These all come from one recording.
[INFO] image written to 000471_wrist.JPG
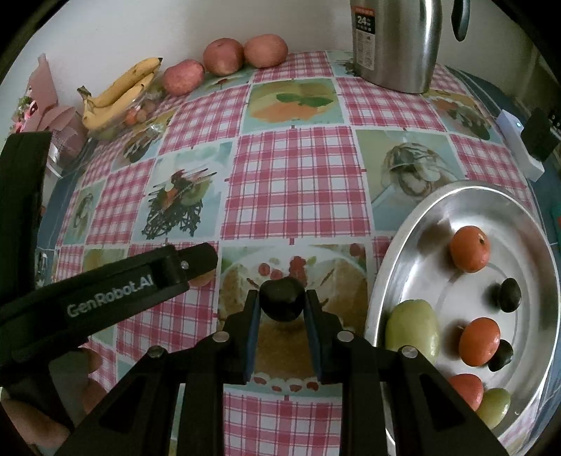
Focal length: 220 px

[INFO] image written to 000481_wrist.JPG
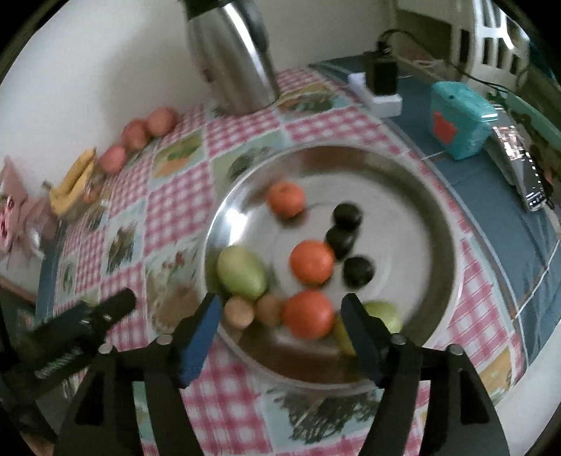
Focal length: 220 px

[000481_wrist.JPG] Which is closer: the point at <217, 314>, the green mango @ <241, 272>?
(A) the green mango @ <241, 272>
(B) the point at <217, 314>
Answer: (B) the point at <217, 314>
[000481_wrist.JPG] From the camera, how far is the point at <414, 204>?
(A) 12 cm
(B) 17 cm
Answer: (B) 17 cm
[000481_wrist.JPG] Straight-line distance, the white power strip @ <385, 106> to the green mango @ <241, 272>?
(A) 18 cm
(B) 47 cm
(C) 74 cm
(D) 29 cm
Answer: (D) 29 cm
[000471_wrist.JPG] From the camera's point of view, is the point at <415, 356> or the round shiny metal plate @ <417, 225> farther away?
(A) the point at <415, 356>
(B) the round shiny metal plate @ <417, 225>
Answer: (B) the round shiny metal plate @ <417, 225>
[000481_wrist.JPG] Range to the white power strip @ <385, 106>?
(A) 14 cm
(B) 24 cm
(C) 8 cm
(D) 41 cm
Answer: (B) 24 cm
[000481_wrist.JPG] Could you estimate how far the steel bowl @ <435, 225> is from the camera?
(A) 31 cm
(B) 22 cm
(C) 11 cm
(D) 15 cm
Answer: (D) 15 cm
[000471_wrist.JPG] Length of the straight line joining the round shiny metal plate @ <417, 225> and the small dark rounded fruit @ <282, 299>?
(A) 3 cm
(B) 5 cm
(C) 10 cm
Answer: (C) 10 cm
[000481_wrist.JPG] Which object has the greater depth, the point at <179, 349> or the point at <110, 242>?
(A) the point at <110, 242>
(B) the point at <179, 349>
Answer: (A) the point at <110, 242>
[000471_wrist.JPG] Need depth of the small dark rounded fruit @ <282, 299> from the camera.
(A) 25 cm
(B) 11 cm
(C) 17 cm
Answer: (B) 11 cm
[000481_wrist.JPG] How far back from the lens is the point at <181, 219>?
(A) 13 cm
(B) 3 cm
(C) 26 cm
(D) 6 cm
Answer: (C) 26 cm
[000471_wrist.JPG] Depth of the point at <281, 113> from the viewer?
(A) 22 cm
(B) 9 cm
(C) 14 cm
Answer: (A) 22 cm
